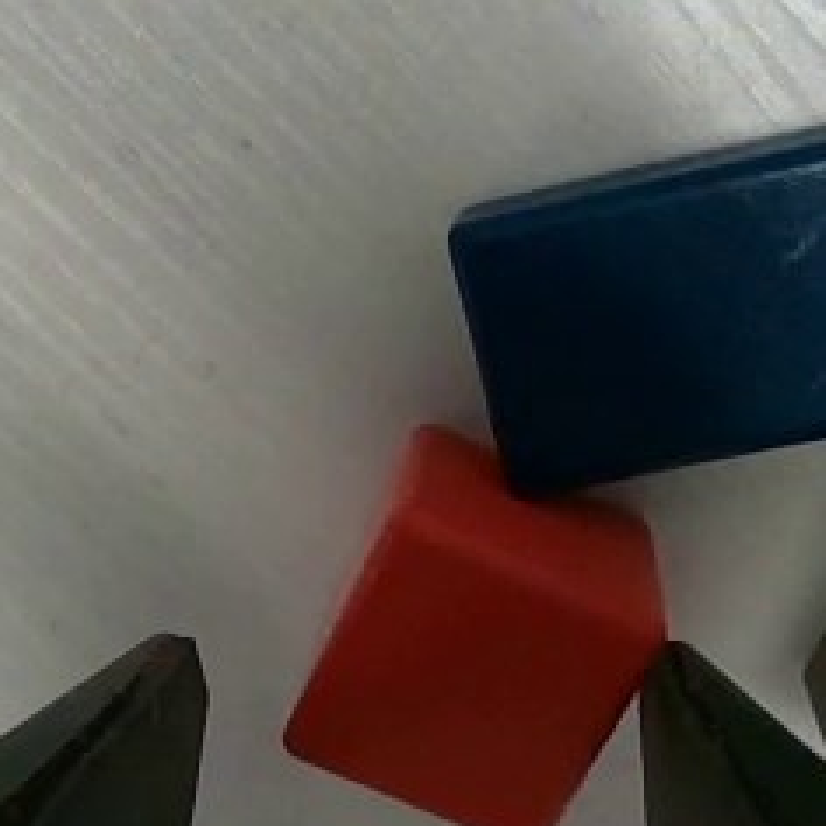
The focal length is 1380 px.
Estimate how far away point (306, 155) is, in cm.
14.6
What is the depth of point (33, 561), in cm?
16.6
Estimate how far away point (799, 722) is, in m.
0.17
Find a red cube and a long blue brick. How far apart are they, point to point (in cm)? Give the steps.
Red cube: at (477, 635), depth ~ 13.3 cm
Long blue brick: at (778, 288), depth ~ 13.4 cm
Gap in the image plane ~ 4.5 cm
Depth gap = 13.4 - 13.3 = 0.1 cm
Straight-line distance = sqrt(gap in the image plane**2 + depth gap**2) = sqrt(4.5**2 + 0.1**2) = 4.5 cm
